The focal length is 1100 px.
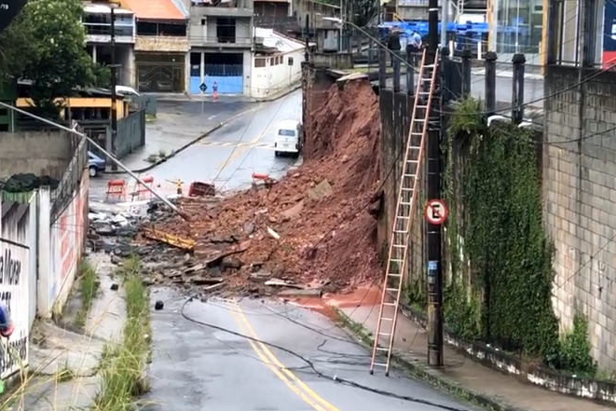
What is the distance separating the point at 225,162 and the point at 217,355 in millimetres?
33651

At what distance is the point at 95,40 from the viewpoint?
7460cm

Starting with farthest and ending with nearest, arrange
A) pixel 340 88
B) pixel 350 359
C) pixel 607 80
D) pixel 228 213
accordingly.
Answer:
pixel 340 88
pixel 228 213
pixel 350 359
pixel 607 80

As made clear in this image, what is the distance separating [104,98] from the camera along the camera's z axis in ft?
202

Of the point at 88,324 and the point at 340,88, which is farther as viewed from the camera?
the point at 340,88

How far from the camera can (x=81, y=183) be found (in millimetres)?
34529

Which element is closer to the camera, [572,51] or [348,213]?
[572,51]

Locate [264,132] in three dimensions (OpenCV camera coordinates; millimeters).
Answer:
(-2580, -4281, 64790)

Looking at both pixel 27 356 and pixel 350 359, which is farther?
pixel 350 359

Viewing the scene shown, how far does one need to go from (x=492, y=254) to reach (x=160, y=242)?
18401 mm

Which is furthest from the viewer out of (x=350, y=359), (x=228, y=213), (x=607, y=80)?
(x=228, y=213)

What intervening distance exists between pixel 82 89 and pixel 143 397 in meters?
48.1

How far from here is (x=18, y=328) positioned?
1623 centimetres

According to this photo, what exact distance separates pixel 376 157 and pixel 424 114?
10705 millimetres

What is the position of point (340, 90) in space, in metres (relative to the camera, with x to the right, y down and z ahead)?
(1.40, -4.91, 47.13)

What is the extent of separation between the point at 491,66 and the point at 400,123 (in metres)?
7.65

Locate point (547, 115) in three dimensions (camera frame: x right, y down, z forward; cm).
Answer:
(407, -154, 1872)

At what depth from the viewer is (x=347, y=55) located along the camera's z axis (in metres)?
55.0

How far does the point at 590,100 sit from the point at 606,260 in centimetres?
247

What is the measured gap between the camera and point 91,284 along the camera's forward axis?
28873 millimetres

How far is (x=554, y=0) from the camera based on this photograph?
18.1 m

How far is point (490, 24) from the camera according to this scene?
39.0m

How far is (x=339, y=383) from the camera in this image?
18.9m
